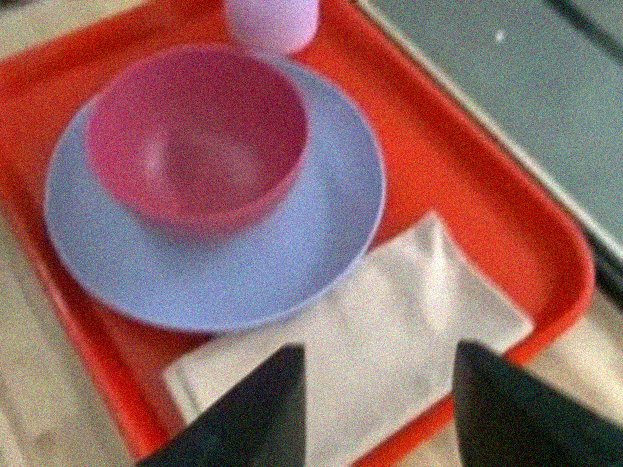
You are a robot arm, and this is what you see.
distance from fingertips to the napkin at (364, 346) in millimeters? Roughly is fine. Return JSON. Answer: {"result_mm": 302}
